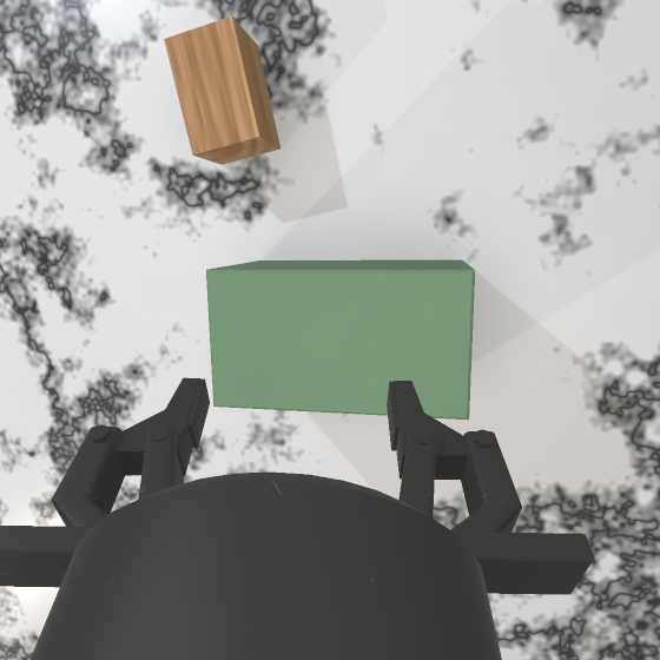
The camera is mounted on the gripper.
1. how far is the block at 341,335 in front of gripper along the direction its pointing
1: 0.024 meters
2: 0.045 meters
2
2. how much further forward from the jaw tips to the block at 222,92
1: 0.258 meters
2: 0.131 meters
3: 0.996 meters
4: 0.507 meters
2
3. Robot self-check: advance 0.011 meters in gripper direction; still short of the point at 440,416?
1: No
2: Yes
2
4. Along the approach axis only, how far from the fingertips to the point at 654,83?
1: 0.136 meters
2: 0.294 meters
1
